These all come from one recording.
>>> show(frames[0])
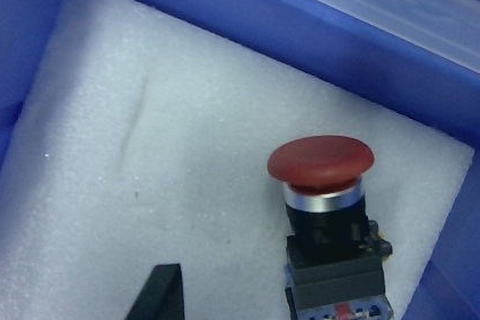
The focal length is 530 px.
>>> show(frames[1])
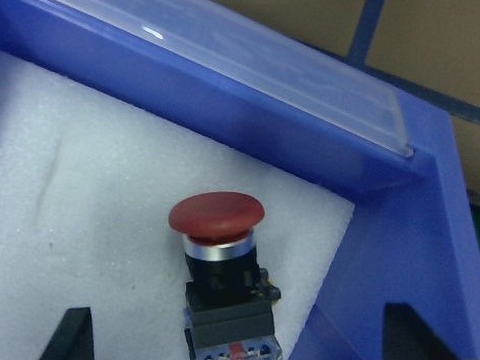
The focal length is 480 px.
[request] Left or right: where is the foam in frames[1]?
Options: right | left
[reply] left
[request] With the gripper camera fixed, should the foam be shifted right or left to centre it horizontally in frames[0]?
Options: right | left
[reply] right
